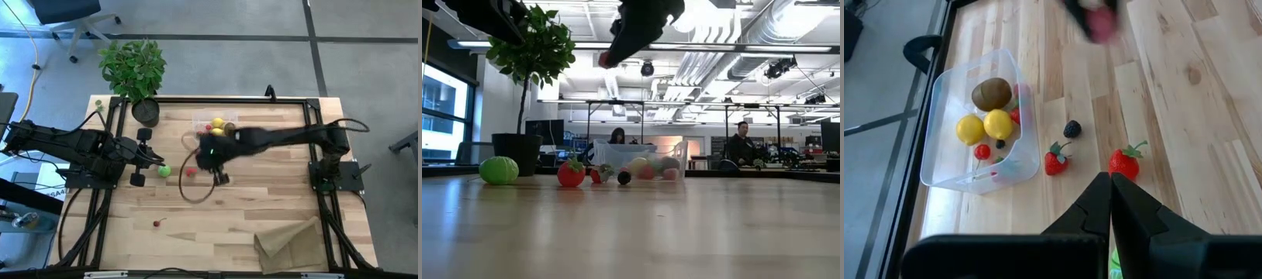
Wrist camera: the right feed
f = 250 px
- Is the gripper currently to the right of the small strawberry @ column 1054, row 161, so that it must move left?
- yes
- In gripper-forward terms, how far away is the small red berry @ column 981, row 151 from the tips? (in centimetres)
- Something like 26.0cm.
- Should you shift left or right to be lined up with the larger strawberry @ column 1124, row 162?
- My answer: right.
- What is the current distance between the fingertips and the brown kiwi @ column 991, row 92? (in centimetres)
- Roughly 34.0cm.
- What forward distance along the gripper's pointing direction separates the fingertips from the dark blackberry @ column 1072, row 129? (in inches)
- 9.5in ahead.
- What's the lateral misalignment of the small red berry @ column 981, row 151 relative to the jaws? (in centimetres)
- 18.1cm left, roughly.
